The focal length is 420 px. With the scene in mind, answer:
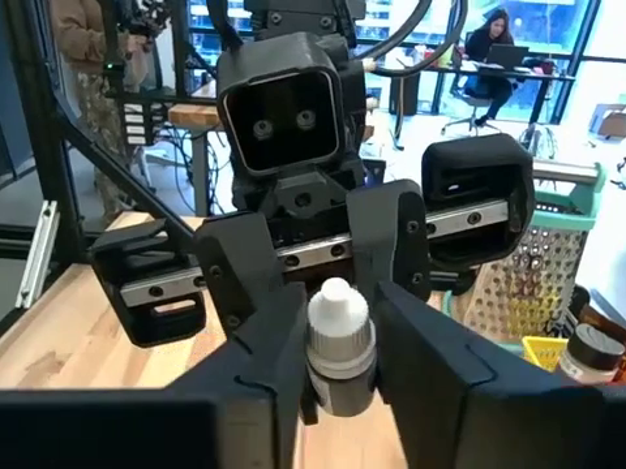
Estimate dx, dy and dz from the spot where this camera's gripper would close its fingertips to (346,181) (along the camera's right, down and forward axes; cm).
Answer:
(0.6, -4.2, 8.4)

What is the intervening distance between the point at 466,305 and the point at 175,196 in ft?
7.59

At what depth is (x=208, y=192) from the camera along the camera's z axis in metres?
1.67

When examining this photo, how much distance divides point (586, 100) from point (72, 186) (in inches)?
181.03

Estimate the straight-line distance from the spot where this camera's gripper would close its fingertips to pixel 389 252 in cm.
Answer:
4.8

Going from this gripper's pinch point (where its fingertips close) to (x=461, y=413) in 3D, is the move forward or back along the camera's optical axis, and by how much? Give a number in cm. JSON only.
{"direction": "back", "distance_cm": 4.8}

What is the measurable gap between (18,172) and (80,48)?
6.081 ft

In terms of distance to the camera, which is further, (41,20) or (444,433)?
(41,20)

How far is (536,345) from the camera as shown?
0.49 metres

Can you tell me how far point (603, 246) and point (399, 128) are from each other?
1.93 meters

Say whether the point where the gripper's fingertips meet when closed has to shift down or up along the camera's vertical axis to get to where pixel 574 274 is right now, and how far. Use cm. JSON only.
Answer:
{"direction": "down", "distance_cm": 3.0}

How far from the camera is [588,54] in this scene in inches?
149.04

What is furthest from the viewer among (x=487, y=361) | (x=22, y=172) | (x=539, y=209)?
(x=22, y=172)

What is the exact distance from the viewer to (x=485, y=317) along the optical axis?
0.55 metres

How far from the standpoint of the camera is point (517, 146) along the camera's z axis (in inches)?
6.88

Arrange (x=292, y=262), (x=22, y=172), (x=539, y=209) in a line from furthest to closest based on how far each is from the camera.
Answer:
(x=22, y=172) > (x=539, y=209) > (x=292, y=262)

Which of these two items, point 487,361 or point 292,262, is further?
point 292,262

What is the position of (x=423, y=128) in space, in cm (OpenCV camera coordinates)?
(105.7, -102.3, 409.6)

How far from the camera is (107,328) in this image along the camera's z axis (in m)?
0.54

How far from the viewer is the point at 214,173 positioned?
167.2cm

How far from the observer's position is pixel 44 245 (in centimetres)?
58.8

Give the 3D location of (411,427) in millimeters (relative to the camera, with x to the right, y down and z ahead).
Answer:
(19, 37, 82)

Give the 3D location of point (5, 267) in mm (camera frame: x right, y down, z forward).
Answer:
(-462, 50, 629)

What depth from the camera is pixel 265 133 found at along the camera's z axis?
0.589ft

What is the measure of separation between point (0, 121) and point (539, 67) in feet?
14.04

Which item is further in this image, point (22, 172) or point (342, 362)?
point (22, 172)

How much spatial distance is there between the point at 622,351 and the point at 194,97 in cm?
161.7
